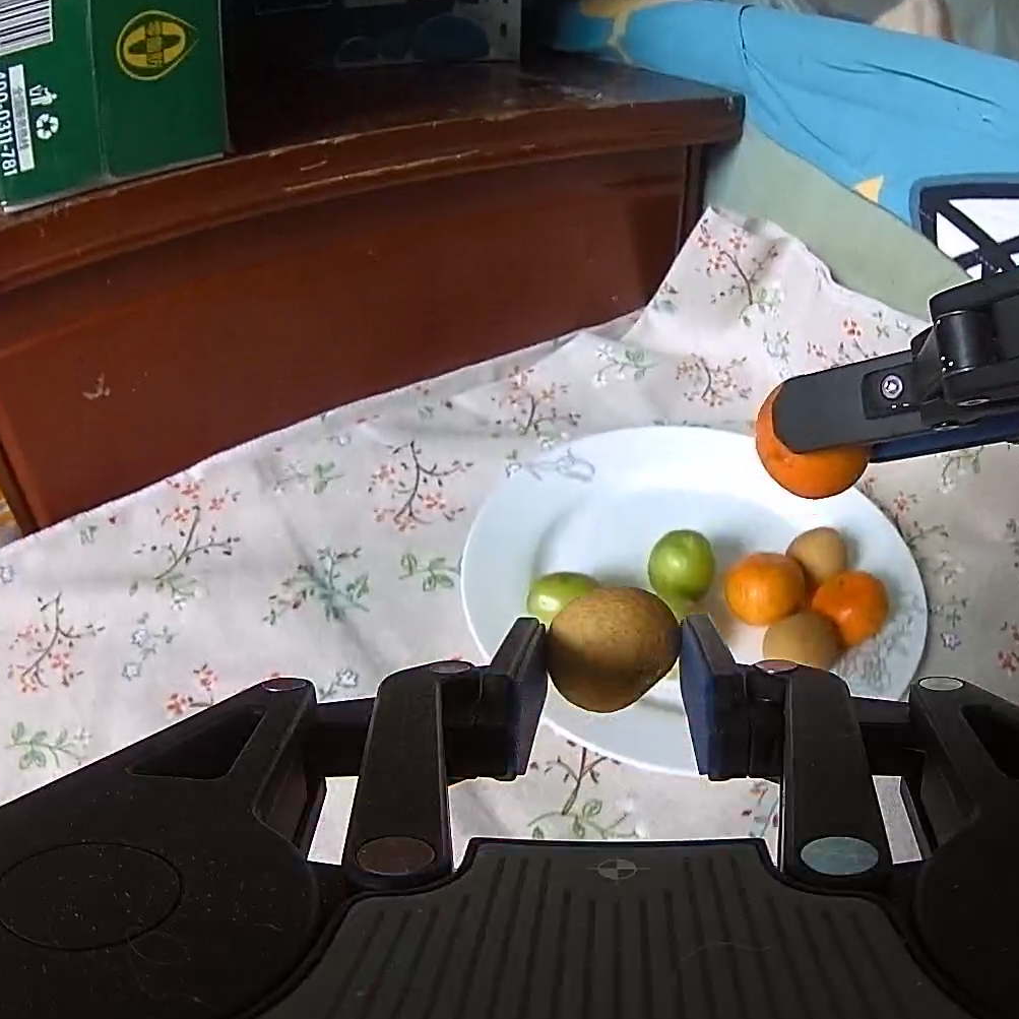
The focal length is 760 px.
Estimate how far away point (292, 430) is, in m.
0.392
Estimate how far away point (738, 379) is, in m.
0.480
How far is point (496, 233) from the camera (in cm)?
41.2
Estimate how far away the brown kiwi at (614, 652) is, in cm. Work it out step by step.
Actual size ≈ 2.5 cm
Opposite edges: (614, 586), (614, 711)
Size in pixels = 711 − 586 = 125 px
Depth = focal length × actual size ÷ size in pixels = 760 × 2.5 ÷ 125 = 15.2 cm
